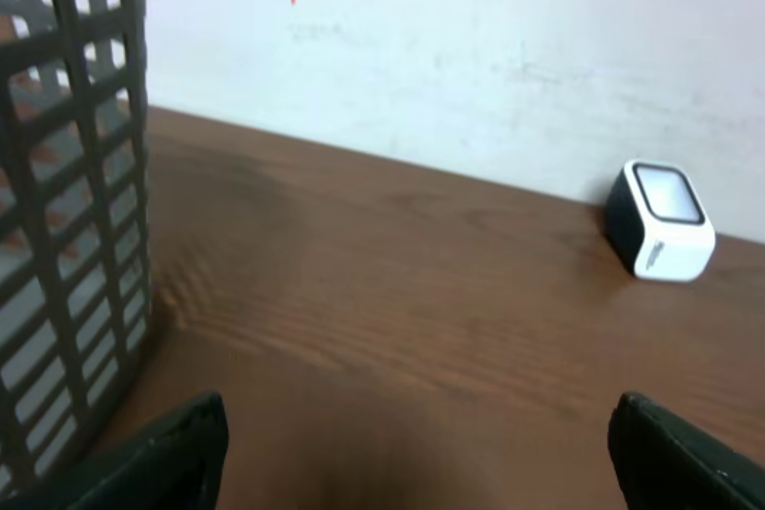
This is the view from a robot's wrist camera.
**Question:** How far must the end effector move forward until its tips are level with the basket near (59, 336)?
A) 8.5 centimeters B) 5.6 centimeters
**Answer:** A

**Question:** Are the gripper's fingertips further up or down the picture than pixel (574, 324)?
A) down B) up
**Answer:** A

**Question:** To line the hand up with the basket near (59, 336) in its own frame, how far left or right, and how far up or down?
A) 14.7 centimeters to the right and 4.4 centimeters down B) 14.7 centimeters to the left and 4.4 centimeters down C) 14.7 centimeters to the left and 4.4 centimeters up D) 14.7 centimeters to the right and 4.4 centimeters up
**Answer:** B

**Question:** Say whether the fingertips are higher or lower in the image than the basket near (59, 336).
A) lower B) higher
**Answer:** A

